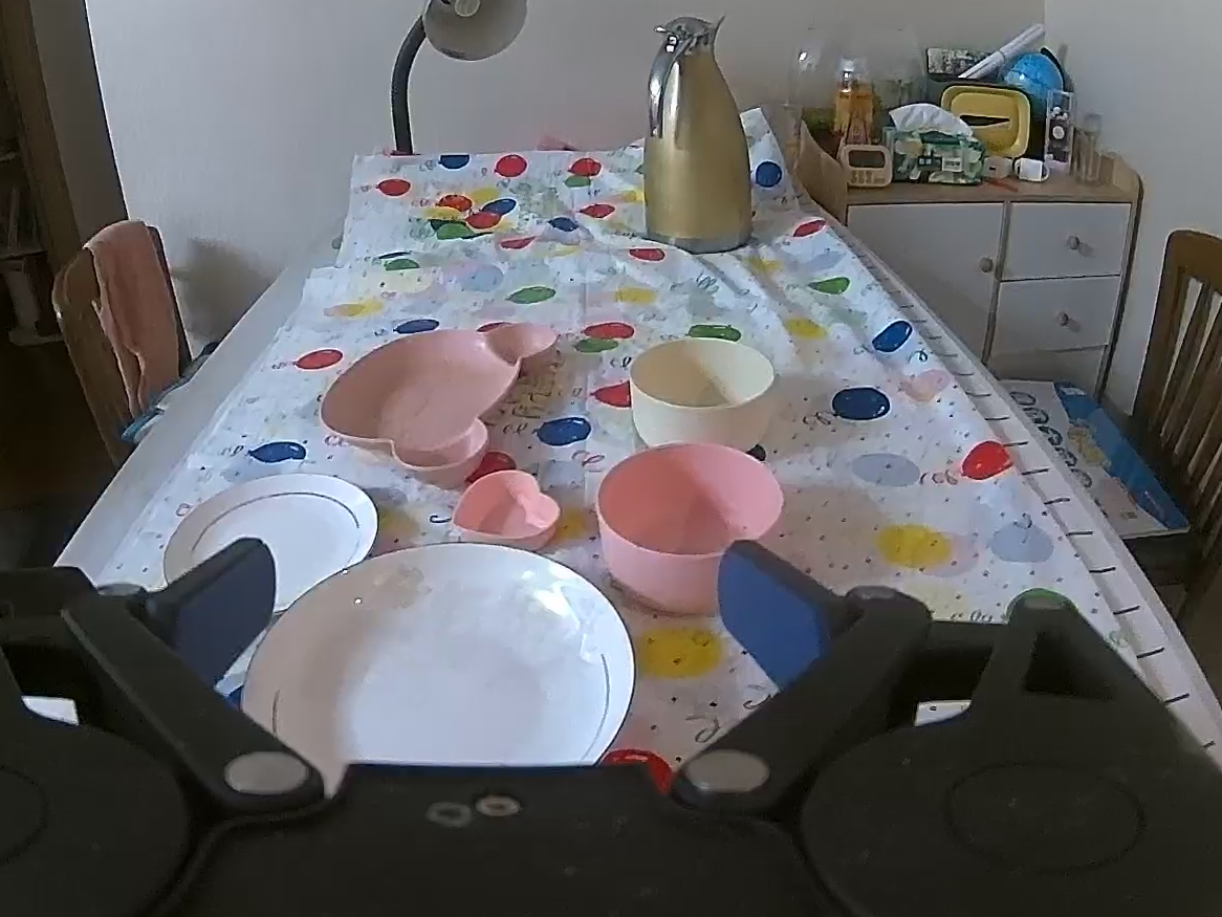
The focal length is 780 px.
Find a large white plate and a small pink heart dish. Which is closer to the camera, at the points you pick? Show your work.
Large white plate: pixel (444, 660), depth ≈ 42.2 cm
Small pink heart dish: pixel (507, 508), depth ≈ 54.2 cm
Comparison: 42.2 < 54.2
Closer: large white plate
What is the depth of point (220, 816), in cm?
5.1
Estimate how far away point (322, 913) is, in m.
0.04
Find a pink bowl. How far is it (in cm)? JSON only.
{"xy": [688, 519], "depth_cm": 50.6}
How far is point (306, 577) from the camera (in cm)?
49.9
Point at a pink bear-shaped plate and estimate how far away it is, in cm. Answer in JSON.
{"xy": [429, 398], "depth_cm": 69.9}
